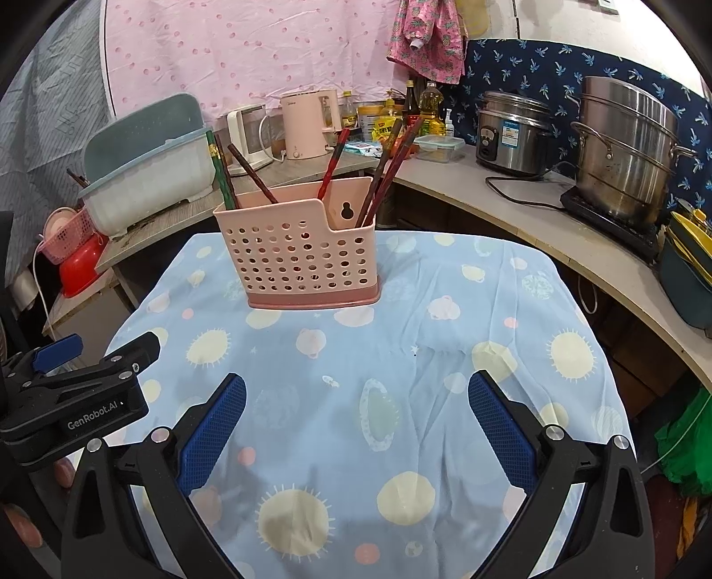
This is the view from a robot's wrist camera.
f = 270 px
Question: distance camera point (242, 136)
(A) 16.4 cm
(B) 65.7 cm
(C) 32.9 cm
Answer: B

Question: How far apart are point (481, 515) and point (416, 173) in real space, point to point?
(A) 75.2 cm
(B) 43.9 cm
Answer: A

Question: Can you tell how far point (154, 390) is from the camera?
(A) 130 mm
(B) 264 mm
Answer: B

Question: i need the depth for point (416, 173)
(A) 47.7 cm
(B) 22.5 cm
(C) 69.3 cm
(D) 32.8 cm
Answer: C

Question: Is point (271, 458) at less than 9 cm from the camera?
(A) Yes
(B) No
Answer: B

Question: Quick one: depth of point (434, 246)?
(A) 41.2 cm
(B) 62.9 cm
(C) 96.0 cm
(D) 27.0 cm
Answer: A

